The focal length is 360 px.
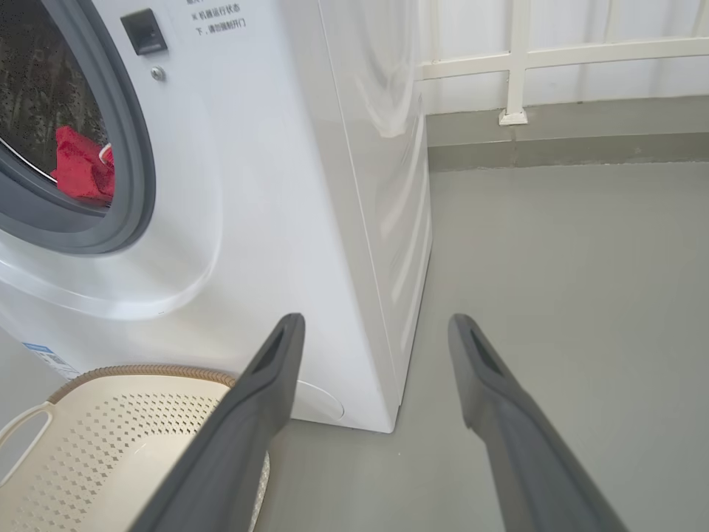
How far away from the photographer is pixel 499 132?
878mm

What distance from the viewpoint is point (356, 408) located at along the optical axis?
0.407 m

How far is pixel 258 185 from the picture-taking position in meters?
0.232

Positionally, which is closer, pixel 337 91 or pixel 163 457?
pixel 337 91

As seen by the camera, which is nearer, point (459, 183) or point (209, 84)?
point (209, 84)

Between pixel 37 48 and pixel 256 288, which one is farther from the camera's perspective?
pixel 37 48

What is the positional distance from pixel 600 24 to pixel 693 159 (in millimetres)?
368

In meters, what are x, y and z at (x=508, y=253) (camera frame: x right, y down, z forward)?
(0.281, -0.022, 0.657)

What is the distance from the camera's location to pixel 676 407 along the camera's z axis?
398 mm

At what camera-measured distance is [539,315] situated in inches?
21.27

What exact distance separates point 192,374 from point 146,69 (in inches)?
13.25

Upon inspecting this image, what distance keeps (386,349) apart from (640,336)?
0.371 m

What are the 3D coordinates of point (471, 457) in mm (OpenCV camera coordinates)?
(132, 219, 407)

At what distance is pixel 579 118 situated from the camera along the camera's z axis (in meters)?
0.877

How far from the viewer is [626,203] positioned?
0.694 m

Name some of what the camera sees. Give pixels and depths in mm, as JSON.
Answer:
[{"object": "white railing", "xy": [513, 59], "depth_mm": 819}]

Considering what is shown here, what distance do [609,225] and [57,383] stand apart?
3.446ft

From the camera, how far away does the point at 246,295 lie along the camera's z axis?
31.6 cm
